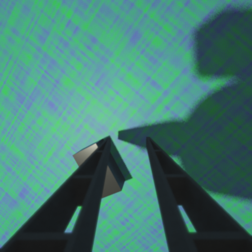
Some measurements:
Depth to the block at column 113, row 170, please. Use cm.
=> 12.4 cm.
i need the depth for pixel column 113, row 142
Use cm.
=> 13.4 cm, roughly.
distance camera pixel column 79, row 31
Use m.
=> Approximately 0.123 m.
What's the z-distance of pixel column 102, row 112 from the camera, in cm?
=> Its depth is about 13.1 cm.
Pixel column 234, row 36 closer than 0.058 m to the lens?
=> no
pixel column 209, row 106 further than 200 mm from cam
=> no
